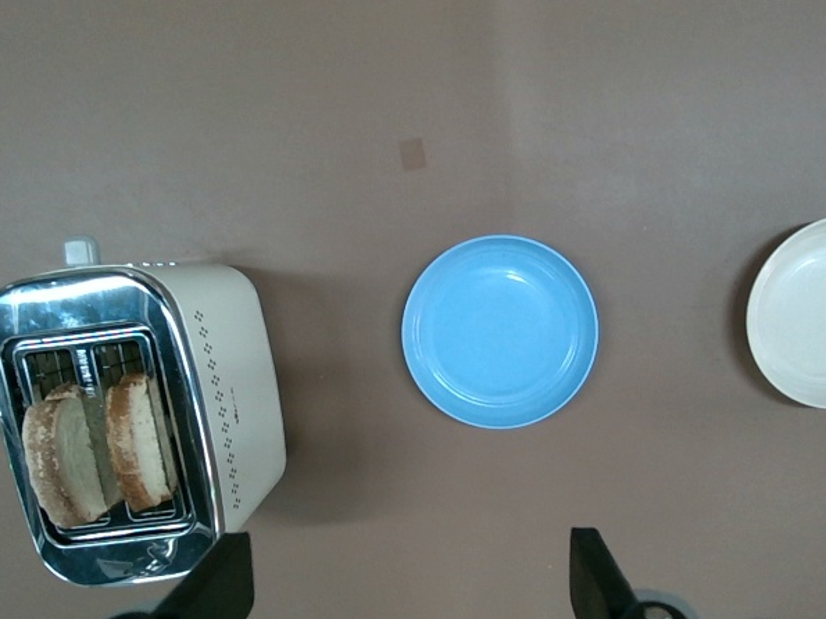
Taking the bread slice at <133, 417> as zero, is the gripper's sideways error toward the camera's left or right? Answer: right
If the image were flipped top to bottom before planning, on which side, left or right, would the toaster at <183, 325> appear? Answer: left
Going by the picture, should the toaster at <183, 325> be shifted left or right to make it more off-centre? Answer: left
